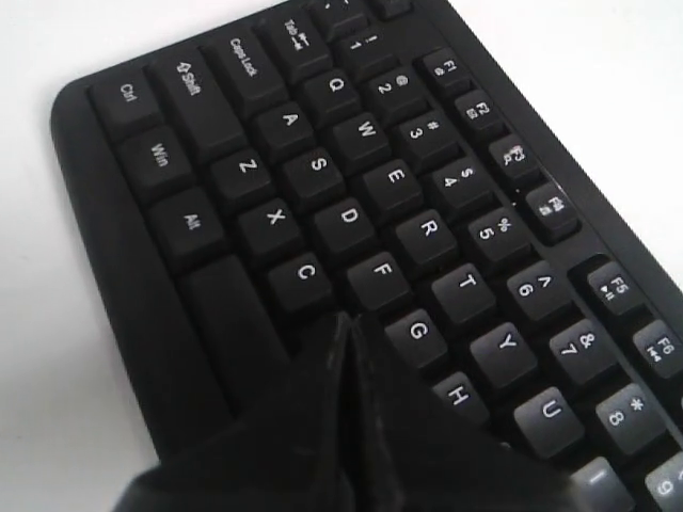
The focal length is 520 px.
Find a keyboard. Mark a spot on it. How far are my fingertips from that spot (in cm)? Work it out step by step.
Where the fingertips would meet: at (347, 381), depth ≈ 12.0 cm
Keyboard: at (306, 160), depth ≈ 16.1 cm
Ahead = object depth − fingertip depth = 16.1 − 12.0 = 4.1 cm
Right of the fingertips ≈ -1.2 cm
Down from the fingertips ≈ -5.6 cm
Straight-line distance = √(ahead² + right² + down²) = √(4.1² + (-1.2)² + (-5.6)²) = 7.0 cm
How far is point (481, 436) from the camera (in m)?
0.069
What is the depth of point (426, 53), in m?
0.182
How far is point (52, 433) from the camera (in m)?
0.144
